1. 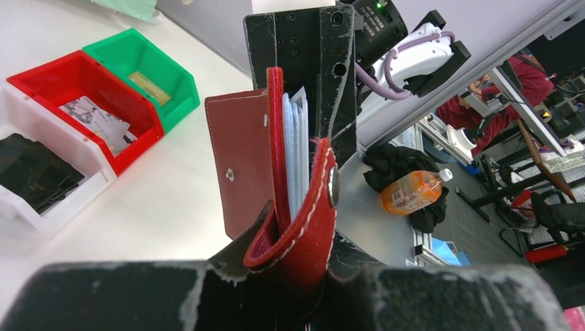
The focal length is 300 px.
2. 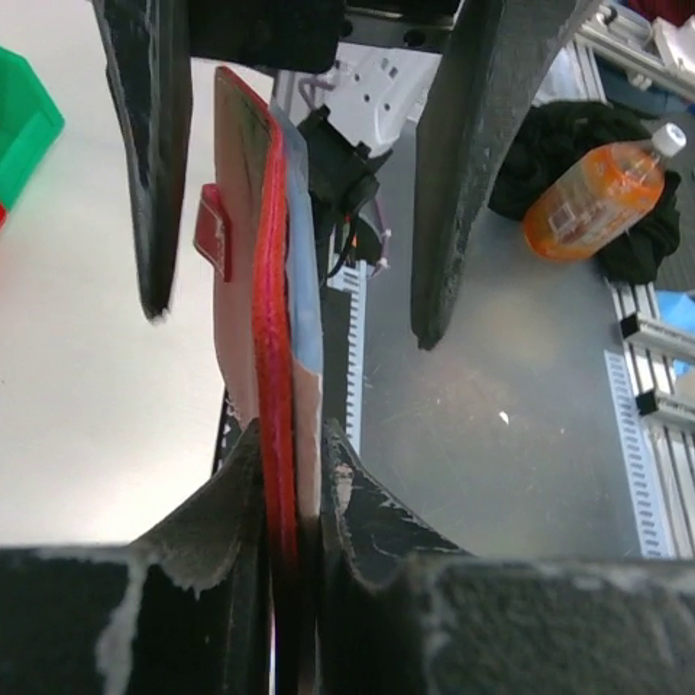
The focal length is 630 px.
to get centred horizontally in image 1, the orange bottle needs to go left.
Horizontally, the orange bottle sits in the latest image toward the right.
